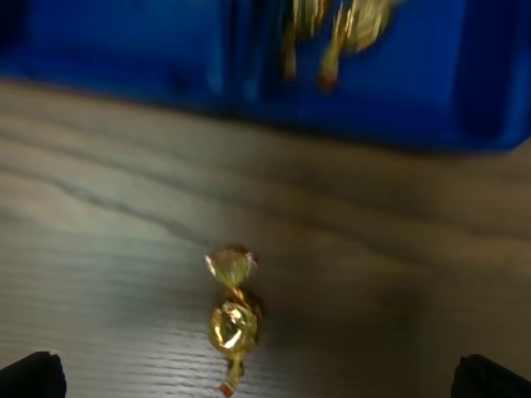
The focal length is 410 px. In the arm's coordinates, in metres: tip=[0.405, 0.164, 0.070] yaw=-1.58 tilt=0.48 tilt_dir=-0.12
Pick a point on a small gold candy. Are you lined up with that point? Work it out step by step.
Small gold candy: pixel (229, 321)
Where the gripper would land: (258, 294)
Error right in the picture ≈ -0.012 m
Error up in the picture ≈ -0.009 m
Picture right, in the arm's axes = (cos(yaw), sin(yaw)) = (cos(-1.58), sin(-1.58)) = (-0.009, -1.000)
Picture up, in the arm's axes = (-sin(yaw), cos(yaw)) = (1.000, -0.009)
Move = error right · picture right + error up · picture up = -0.012 · (-0.009, -1.000) + (-0.009) · (1.000, -0.009) = (-0.009, 0.012) m
New position = tip + move = (0.405, 0.164) + (-0.009, 0.012) = (0.396, 0.176) m
Distance to move = √((-0.009)² + 0.012²) = 0.015 m
Lined up (within 0.02 m)? 0.015 < 0.02, so yes
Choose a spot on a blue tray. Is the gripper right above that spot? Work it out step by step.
Blue tray: pixel (470, 88)
Where the gripper would land: (258, 294)
Error right in the picture ≈ 0.083 m
Error up in the picture ≈ 0.089 m
Picture right, in the arm's axes = (cos(yaw), sin(yaw)) = (cos(-1.58), sin(-1.58)) = (-0.009, -1.000)
Picture up, in the arm's axes = (-sin(yaw), cos(yaw)) = (1.000, -0.009)
Move = error right · picture right + error up · picture up = 0.083 · (-0.009, -1.000) + 0.089 · (1.000, -0.009) = (0.088, -0.084) m
New position = tip + move = (0.405, 0.164) + (0.088, -0.084) = (0.493, 0.080) m
Distance to move = √(0.088² + (-0.084)²) = 0.122 m
Lined up (within 0.02 m)? 0.122 ≥ 0.02, so no
